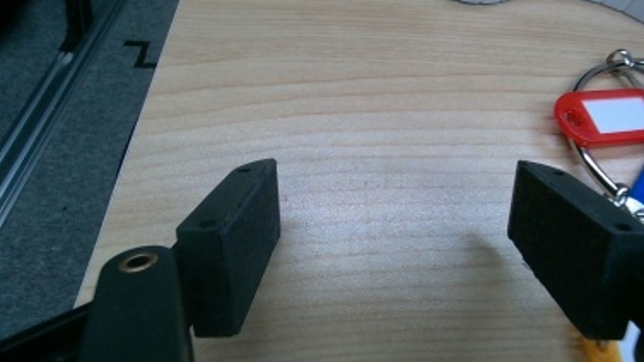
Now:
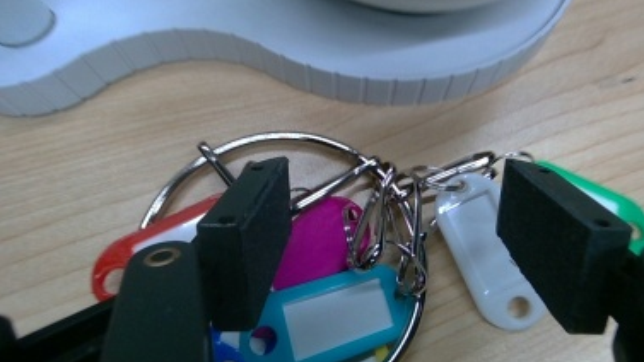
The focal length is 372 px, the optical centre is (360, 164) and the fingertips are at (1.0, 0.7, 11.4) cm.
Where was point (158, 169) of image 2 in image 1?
[564, 63]
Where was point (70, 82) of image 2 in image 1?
out of view
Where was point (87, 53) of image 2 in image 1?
out of view
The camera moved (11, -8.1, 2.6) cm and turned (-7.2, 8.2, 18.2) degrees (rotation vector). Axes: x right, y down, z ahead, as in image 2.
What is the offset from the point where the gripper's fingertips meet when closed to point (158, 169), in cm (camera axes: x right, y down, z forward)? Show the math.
In image 1: (564, 63)
Lens distortion: small
With the camera's turn undone = (564, 63) rotated by (7.2, -8.2, -18.2) degrees = (461, -32)
Shift in x = 461 - 158 = 303 px
Pixels from centre = 461 - 360 = 101 px
Depth = (focal length * move right - pixels from centre * move ahead) / shift = (372 * 11 - 101 * 2.6) / 303 = (4092 - 262.6) / 303 = 3829.4 / 303 = 12.6 cm
Right of the camera = (x - centre x) * depth / focal length = (158 - 360) * 12.6 / 372 = -6.8 cm
Down from the camera = (y - centre y) * depth / focal length = (169 - 164) * 12.6 / 372 = 0.2 cm
From the fingertips = (right, down, depth) - fingertips = (-6.8, 0.2, 12.6) - (1.0, 0.7, 11.4) = (-7.8, -0.5, 1.2) cm
Is that point where the fingertips would close? no
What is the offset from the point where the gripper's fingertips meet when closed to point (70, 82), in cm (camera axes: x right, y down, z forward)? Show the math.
In image 1: out of view, so can't triangulate
Estimated depth ~ 12.6 cm
Right of the camera = (x - centre x) * depth / focal length = (70 - 360) * 12.6 / 372 = -9.8 cm
Down from the camera = (y - centre y) * depth / focal length = (82 - 164) * 12.6 / 372 = -2.8 cm
From the fingertips = (right, down, depth) - fingertips = (-9.8, -2.8, 12.6) - (1.0, 0.7, 11.4) = (-10.8, -3.5, 1.2) cm
Is that point where the fingertips would close? no
